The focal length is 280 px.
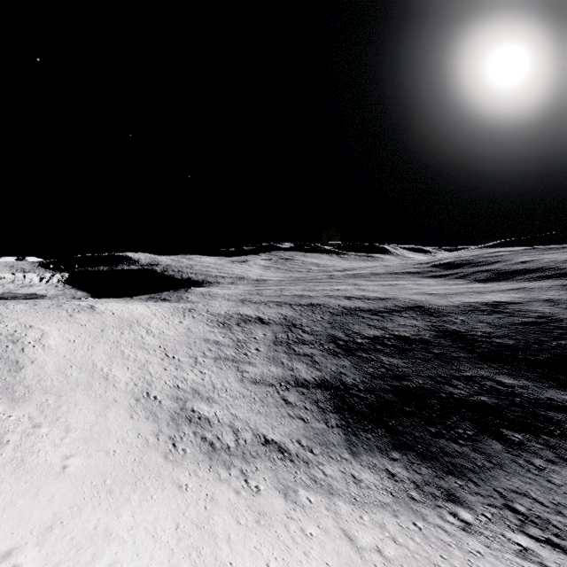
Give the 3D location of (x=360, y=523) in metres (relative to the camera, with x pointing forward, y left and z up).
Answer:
(21.91, -5.92, -18.52)

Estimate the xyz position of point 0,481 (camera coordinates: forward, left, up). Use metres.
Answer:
(18.47, 18.44, -12.90)

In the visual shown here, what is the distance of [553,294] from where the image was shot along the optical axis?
7288cm

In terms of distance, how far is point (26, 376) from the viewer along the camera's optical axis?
30.0m

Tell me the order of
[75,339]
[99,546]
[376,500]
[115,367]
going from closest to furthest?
[99,546], [376,500], [115,367], [75,339]

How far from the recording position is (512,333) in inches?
2074

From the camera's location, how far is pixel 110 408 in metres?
29.9

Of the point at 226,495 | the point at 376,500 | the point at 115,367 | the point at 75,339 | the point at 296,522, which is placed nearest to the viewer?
the point at 296,522

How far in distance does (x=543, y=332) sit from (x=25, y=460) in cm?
7237

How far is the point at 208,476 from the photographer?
986 inches

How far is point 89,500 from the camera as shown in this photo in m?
19.2

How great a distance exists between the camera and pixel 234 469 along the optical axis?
2648 centimetres

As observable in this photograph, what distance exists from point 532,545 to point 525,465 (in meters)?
8.66

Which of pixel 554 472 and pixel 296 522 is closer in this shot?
pixel 296 522

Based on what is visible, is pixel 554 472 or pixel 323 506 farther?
pixel 554 472

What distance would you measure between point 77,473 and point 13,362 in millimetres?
18385

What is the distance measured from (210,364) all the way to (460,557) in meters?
35.5

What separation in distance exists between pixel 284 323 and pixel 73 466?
49.7m

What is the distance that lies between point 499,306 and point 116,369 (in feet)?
267

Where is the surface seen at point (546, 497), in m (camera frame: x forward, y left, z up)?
(23.39, -21.67, -17.65)

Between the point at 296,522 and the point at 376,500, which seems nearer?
the point at 296,522

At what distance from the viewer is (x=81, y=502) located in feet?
61.6

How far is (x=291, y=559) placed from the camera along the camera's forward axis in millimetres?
17812
